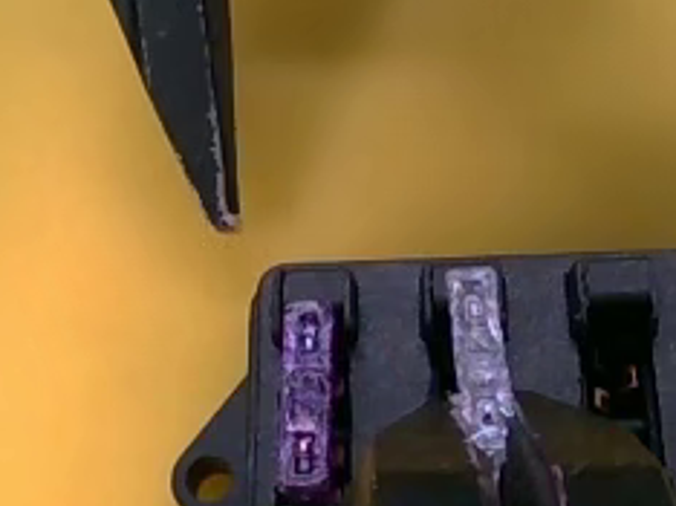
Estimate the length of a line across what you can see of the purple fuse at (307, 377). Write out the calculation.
True span ≈ 2.1 cm
Edge pixels: (307, 302), (307, 501)
Span in the image = 501 − 302 = 199 px
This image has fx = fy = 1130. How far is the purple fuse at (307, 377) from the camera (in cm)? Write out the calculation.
Depth = focal length × true span ÷ span in the image = 1130 × 2.1 ÷ 199 = 11.9 cm
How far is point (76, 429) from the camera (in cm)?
13.9
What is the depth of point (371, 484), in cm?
7.9
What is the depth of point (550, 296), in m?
0.12
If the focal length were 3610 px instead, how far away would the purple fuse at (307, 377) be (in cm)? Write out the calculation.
Depth = focal length × true span ÷ span in the image = 3610 × 2.1 ÷ 199 = 38.1 cm
